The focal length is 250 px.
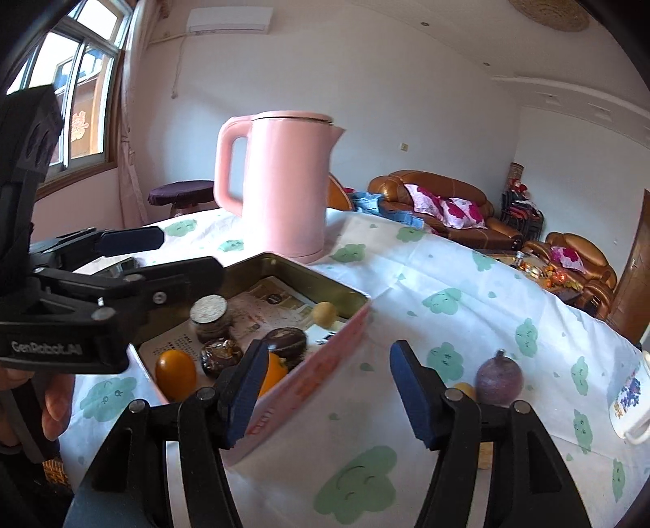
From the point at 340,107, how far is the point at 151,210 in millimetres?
2139

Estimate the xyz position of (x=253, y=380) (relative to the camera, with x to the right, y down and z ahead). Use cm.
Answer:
(-2.9, 3.9, 8.9)

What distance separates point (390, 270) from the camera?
38.6 centimetres

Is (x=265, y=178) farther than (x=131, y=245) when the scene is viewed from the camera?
Yes

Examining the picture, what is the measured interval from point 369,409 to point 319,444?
52 millimetres

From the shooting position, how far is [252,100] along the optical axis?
183.2 cm

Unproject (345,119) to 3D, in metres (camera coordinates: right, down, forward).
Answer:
(0.185, -1.679, 2.217)

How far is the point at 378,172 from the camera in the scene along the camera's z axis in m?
2.633

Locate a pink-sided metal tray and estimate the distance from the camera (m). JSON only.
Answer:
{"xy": [337, 293], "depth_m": 0.267}

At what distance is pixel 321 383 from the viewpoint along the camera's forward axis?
0.198 meters

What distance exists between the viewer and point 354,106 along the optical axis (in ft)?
7.102

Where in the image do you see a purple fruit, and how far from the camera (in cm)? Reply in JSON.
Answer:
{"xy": [499, 382], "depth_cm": 16.8}

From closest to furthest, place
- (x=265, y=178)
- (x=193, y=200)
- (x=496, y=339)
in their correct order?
(x=496, y=339) < (x=265, y=178) < (x=193, y=200)

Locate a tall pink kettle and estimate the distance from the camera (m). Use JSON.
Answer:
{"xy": [280, 187], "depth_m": 0.327}

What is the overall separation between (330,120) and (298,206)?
0.140m

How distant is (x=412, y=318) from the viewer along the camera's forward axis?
0.297 metres

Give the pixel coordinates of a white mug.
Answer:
[630,402]

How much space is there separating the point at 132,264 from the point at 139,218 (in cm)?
208.2

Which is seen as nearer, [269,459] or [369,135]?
[269,459]

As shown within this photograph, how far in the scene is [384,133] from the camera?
2.413 meters

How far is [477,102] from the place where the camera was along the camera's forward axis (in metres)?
2.471
